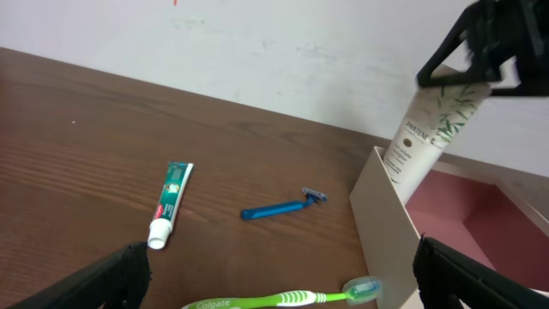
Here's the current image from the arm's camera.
**Question:** To make the toothpaste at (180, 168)'s bounding box enclose the tube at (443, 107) as well, do you extend it on the right or left side?
**Answer:** right

**Question:** Someone sees this photo reflected in a mirror. Which half, left or right, should they look at to find the tube?
**Answer:** left

**Question:** Which border of the frame, right or left, lies nearest the toothpaste?
**Answer:** left

**Question:** Which side of the photo, top or bottom, should a crop start from so that the toothpaste disappears before the tube?
**Answer:** bottom

